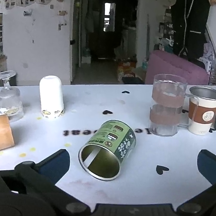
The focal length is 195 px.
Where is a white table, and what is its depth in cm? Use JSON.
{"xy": [185, 157], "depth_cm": 37.0}
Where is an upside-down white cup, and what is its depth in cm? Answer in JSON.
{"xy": [51, 96], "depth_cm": 45.7}
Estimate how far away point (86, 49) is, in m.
4.162
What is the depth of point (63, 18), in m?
2.500
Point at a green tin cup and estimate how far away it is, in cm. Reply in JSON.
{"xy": [107, 147], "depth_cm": 27.4}
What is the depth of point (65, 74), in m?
2.834
